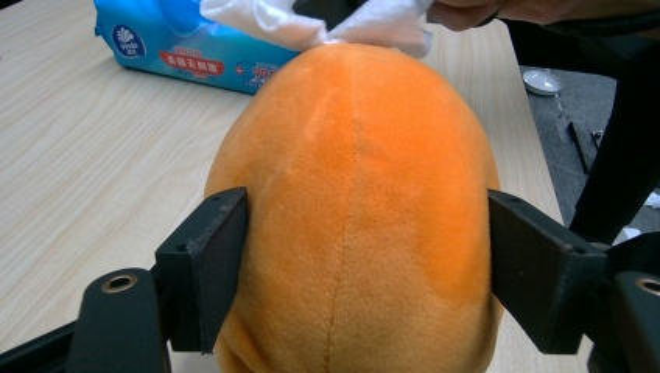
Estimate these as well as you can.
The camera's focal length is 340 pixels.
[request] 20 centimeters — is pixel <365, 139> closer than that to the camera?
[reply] Yes
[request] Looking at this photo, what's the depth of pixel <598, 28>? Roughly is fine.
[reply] 22 centimeters
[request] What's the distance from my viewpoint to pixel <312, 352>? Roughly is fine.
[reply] 6 centimeters
